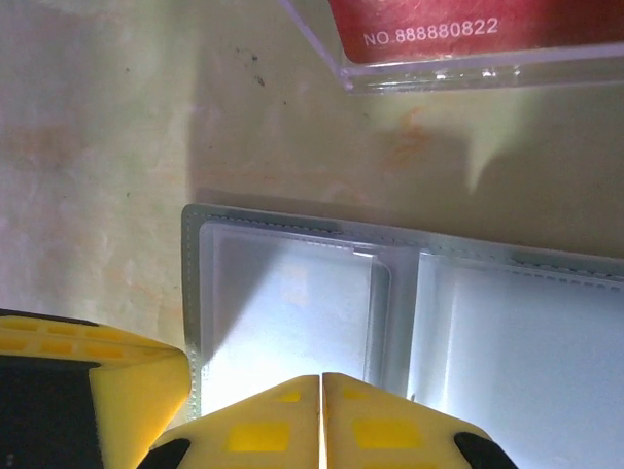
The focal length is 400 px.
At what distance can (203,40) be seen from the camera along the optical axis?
0.130 m

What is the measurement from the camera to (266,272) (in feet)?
0.381

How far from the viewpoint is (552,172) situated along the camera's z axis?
0.083 m

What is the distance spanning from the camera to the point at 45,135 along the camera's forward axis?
0.192 meters

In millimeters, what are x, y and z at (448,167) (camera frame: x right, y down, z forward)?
(32, -16, 94)

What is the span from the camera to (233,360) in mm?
129

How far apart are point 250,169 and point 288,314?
4.7cm

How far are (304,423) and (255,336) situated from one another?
56mm

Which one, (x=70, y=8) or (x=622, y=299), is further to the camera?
(x=70, y=8)

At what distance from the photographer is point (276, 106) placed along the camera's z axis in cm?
11.8

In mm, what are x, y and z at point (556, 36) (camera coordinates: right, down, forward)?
(47, -38, 76)

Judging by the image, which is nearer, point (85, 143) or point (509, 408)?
point (509, 408)

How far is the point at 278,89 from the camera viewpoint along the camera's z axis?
11.7 cm

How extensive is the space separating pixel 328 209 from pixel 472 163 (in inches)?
1.57

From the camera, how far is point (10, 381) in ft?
0.302

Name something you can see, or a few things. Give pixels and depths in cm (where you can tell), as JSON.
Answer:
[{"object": "red card", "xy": [445, 24], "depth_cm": 7.8}, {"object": "clear plastic case", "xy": [476, 72]}]

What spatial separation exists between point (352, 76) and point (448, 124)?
2.8 centimetres

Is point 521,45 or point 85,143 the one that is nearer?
point 521,45
